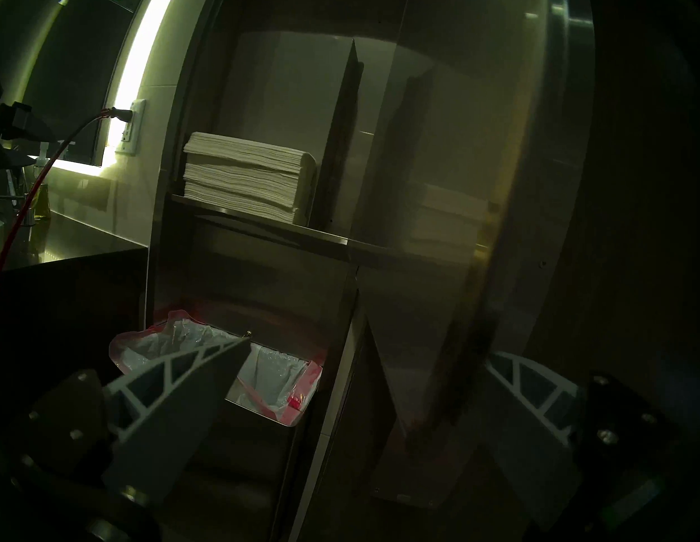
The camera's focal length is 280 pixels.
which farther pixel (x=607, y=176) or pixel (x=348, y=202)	pixel (x=348, y=202)
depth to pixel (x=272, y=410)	46.6 cm
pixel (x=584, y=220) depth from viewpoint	16.9 cm
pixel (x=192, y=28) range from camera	42.3 cm
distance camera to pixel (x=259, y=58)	47.9 cm
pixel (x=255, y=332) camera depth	58.8 cm
